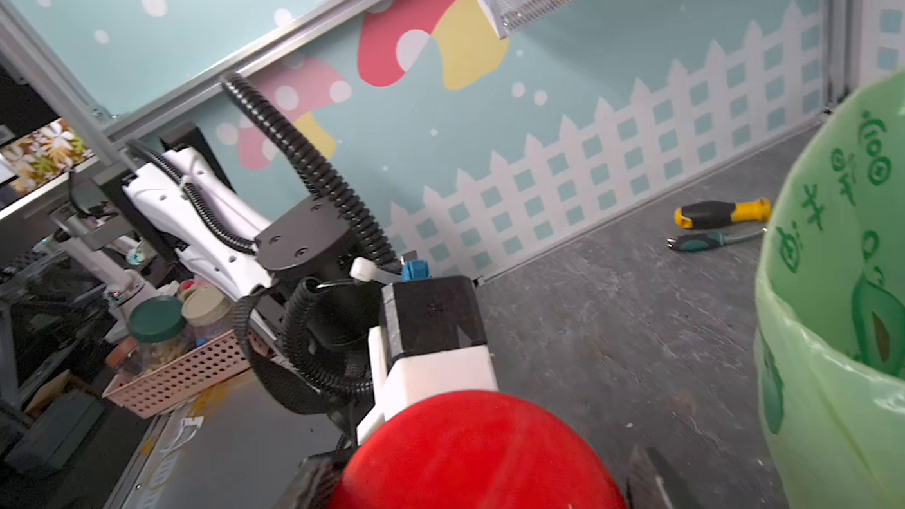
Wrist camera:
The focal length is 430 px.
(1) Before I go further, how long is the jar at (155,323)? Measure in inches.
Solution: 4 in.
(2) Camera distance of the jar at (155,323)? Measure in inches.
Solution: 28 in.
